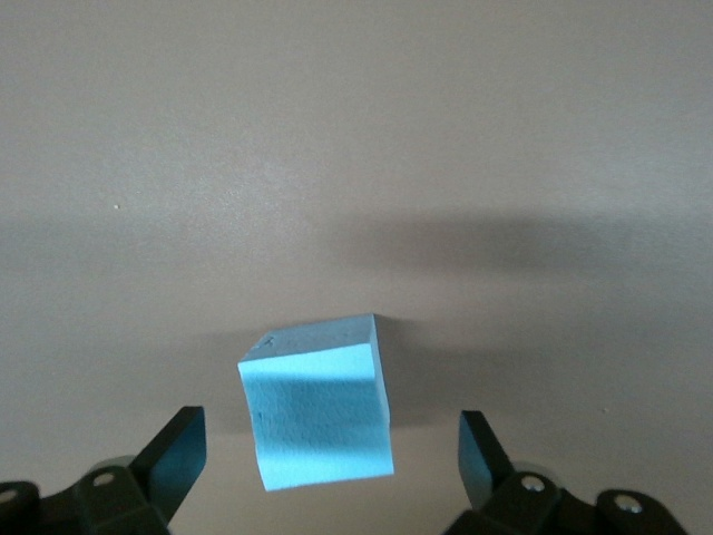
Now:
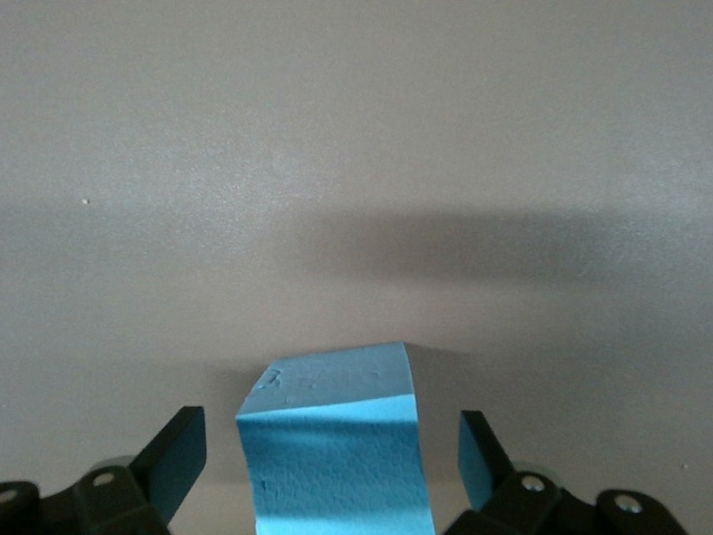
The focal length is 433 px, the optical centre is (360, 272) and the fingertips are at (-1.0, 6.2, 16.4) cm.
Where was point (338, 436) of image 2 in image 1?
[315, 377]
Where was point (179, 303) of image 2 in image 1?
[192, 286]
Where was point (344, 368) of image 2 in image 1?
[324, 332]
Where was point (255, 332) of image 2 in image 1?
[253, 308]
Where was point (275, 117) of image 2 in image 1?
[265, 135]
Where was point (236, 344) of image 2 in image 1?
[238, 318]
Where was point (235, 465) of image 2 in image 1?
[236, 408]
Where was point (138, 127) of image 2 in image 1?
[157, 146]
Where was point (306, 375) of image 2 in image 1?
[294, 338]
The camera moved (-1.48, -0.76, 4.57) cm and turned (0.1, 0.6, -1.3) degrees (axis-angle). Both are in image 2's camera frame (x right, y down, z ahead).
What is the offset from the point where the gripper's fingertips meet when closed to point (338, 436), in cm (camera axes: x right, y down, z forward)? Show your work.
In image 1: (315, 377)
Lens distortion: small
Corrected for the turn = (315, 377) rotated by (-0.1, -0.6, 1.3) degrees = (308, 377)
Disparity in y = 377 - 436 = -59 px
Pixels from centre = 377 - 272 = 105 px
Depth = (focal length * move down - pixels from centre * move ahead) / disparity = (433 * (-0.76) - 105 * 4.57) / (-59) = (-329.08 - 479.85) / (-59) = -808.93 / (-59) = 13.7 cm
Right of the camera = (x - centre x) * depth / focal length = (338 - 360) * 13.7 / 433 = -0.7 cm
Down from the camera = (y - centre y) * depth / focal length = (436 - 272) * 13.7 / 433 = 5.2 cm
Offset = (right, down, depth) - fingertips = (-0.7, 5.2, 13.7) - (-1.0, 6.2, 16.4) = (0.3, -1.0, -2.7) cm
Would closing now pinch that exact spot? maybe
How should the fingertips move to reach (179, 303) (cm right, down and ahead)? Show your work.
In image 1: (192, 286)
Lens distortion: small
Corrected for the turn = (192, 286) rotated by (-0.1, -0.6, 1.3) degrees = (186, 283)
Disparity in y = 283 - 303 = -20 px
Pixels from centre = 283 - 272 = 11 px
Depth = (focal length * move down - pixels from centre * move ahead) / disparity = (433 * (-0.76) - 11 * 4.57) / (-20) = (-329.08 - 50.27) / (-20) = -379.35 / (-20) = 19.0 cm
Right of the camera = (x - centre x) * depth / focal length = (179 - 360) * 19.0 / 433 = -7.9 cm
Down from the camera = (y - centre y) * depth / focal length = (303 - 272) * 19.0 / 433 = 1.4 cm
Offset = (right, down, depth) - fingertips = (-7.9, 1.4, 19.0) - (-1.0, 6.2, 16.4) = (-6.9, -4.8, 2.6) cm
Would closing now pinch that exact spot? no
